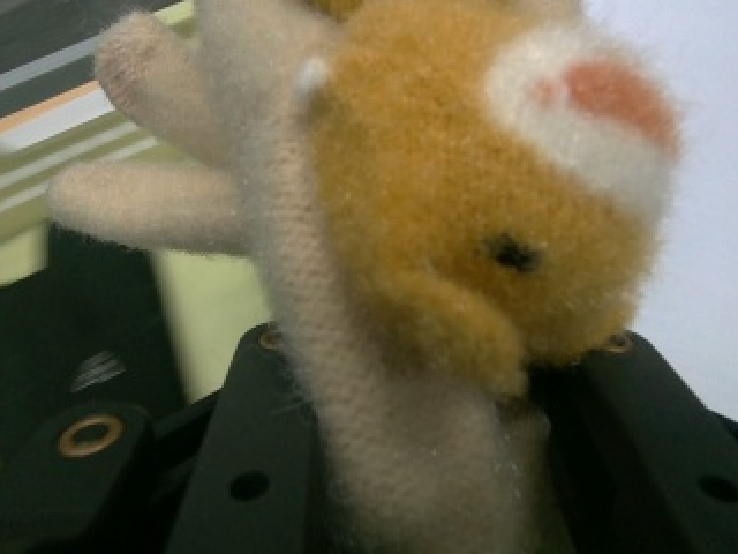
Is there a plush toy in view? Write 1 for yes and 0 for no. 1
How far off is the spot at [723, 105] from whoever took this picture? ~27.5 cm
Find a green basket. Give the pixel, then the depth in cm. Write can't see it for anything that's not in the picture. can't see it
